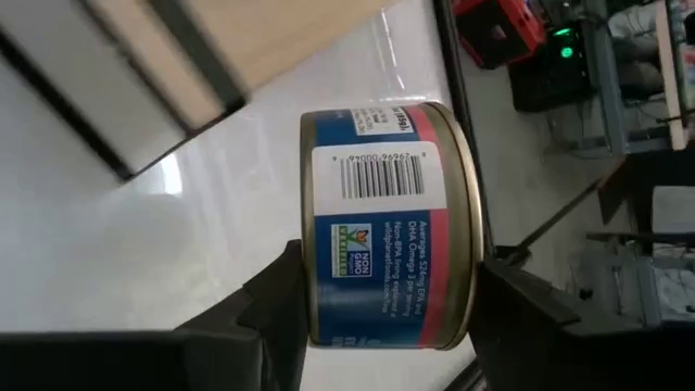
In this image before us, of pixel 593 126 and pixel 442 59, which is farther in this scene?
pixel 593 126

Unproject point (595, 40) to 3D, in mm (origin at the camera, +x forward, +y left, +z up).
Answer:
(2026, -1414, 919)

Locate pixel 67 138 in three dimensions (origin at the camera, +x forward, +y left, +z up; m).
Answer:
(0.233, 0.193, 0.040)

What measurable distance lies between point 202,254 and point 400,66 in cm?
33.7

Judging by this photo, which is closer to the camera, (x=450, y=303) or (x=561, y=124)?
(x=450, y=303)

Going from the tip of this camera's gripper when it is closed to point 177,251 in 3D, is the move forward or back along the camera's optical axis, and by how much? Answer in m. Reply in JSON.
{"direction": "forward", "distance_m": 0.160}

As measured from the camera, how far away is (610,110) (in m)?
2.118

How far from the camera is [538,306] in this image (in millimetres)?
66

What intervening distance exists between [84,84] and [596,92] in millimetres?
2545

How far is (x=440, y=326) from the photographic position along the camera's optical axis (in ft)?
0.306

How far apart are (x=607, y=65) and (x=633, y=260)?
1.701 metres

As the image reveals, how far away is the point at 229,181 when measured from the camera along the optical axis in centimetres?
30.1

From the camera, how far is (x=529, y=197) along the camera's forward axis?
2288mm

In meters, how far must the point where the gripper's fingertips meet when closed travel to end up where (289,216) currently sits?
0.237

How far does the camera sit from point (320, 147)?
3.71 inches

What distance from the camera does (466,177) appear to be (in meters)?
0.090

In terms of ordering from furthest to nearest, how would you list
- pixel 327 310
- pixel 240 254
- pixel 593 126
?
1. pixel 593 126
2. pixel 240 254
3. pixel 327 310

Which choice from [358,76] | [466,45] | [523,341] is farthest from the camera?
[466,45]

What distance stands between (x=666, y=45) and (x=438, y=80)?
7.735ft

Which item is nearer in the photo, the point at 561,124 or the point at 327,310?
the point at 327,310

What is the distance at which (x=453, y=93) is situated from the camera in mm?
505

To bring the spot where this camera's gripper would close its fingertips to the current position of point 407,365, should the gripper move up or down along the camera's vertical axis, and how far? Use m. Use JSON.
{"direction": "down", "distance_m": 0.177}

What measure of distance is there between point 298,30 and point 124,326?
0.748 ft

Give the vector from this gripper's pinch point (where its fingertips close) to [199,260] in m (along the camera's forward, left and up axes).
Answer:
(0.169, 0.134, -0.031)

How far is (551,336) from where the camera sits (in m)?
0.062

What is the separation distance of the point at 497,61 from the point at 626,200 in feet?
7.772

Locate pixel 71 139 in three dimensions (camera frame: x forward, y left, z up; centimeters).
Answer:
(23.4, 19.1, 3.9)
